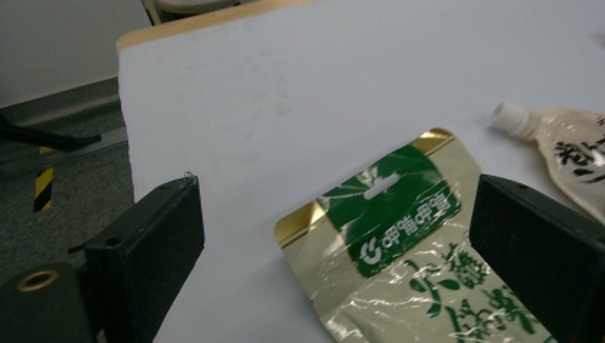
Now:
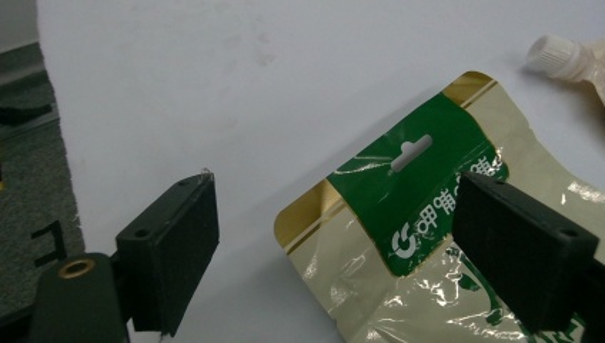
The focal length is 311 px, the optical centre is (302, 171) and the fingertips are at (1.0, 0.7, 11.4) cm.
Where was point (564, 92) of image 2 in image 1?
[521, 147]
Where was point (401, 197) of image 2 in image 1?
[371, 218]
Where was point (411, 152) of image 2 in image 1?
[381, 185]
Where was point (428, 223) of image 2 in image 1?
[392, 240]
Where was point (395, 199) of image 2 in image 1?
[367, 219]
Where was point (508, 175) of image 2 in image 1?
[460, 209]
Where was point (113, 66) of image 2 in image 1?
[169, 110]
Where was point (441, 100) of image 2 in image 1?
[409, 149]
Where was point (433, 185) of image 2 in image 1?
[398, 211]
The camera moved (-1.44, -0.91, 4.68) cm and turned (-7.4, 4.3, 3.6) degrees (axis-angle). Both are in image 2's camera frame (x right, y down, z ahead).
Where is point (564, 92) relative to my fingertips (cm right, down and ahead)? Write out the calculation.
In image 1: (521, 147)
Lens distortion: small
Corrected for the turn = (521, 147) rotated by (7.4, -4.3, -3.6) degrees = (489, 95)
Parallax in x = 489 − 564 = -75 px
Pixels from centre = 489 − 302 = 187 px
Depth = (focal length × move right − pixels from centre × move ahead) / parallax = (311 × (-1.44) − 187 × 4.68) / (-75) = (-447.84 − 875.16) / (-75) = -1323 / (-75) = 17.6 cm
Right of the camera ≈ 15.0 cm
Down from the camera ≈ -4.5 cm
Offset = (right, down, depth) − fingertips = (15.0, -4.5, 17.6) − (1.0, 0.7, 11.4) = (14.0, -5.2, 6.2) cm
Is that point where the fingertips would close? no
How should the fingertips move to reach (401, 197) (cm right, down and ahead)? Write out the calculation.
In image 1: (371, 218)
Lens distortion: small
Corrected for the turn = (371, 218) rotated by (7.4, -4.3, -3.6) degrees = (348, 174)
Parallax in x = 348 − 401 = -53 px
Pixels from centre = 348 − 302 = 46 px
Depth = (focal length × move right − pixels from centre × move ahead) / parallax = (311 × (-1.44) − 46 × 4.68) / (-53) = (-447.84 − 215.28) / (-53) = -663.12 / (-53) = 12.5 cm
Right of the camera = (x − centre x) × depth / focal length = (401 − 302) × 12.5 / 311 = 4.0 cm
Down from the camera = (y − centre y) × depth / focal length = (197 − 171) × 12.5 / 311 = 1.0 cm
Offset = (right, down, depth) − fingertips = (4.0, 1.0, 12.5) − (1.0, 0.7, 11.4) = (3.0, 0.3, 1.1) cm
Is that point where the fingertips would close? maybe
